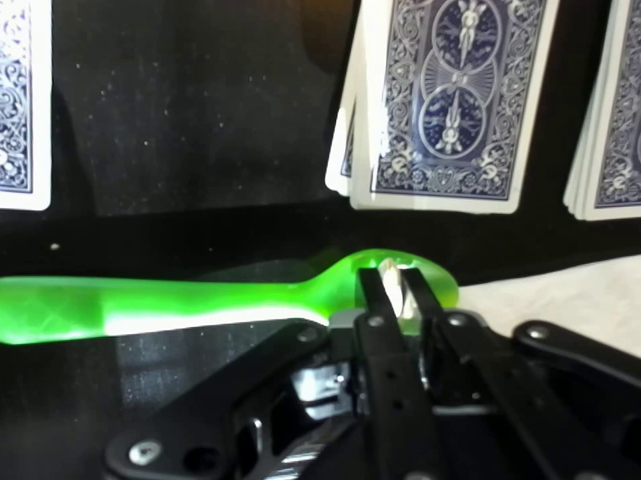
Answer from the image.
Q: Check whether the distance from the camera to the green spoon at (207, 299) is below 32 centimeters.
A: yes
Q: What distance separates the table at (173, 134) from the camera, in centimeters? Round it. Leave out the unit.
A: 15
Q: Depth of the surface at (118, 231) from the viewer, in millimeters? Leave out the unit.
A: 156
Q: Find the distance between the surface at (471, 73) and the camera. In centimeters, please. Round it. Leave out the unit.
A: 17
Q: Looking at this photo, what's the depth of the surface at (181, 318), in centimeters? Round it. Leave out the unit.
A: 16
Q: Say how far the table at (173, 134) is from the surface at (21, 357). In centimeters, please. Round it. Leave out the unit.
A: 9
